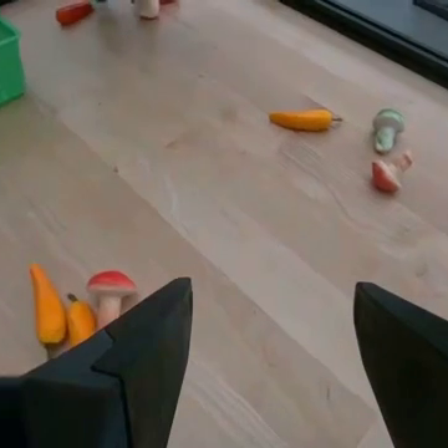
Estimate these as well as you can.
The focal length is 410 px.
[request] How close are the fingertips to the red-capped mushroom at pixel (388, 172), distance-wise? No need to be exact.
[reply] About 9in
